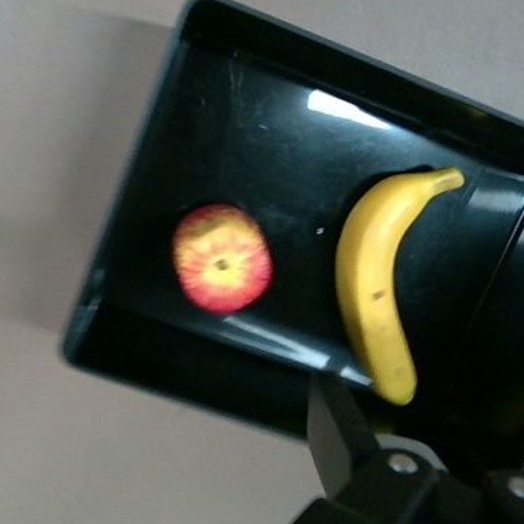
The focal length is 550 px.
[request] If you had to point to where the banana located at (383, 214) is, would you point left or right of centre? Answer in JSON.
[reply] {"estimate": "right"}
[request] If this photo were mirrored horizontally, which would appear on the left, the banana or the oblong red-yellow fruit located at (222, 259)? Answer in JSON.
[reply] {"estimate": "the banana"}
